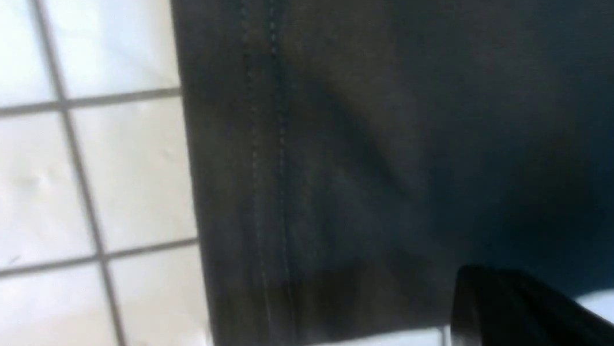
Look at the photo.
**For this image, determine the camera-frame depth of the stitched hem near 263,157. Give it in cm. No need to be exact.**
13 cm

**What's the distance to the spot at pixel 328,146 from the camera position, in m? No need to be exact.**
0.14 m

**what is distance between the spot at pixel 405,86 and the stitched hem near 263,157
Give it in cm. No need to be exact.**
4 cm

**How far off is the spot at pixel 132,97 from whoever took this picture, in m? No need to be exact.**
0.12 m

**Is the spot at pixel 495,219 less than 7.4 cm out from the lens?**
No

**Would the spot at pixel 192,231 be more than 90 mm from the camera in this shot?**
Yes

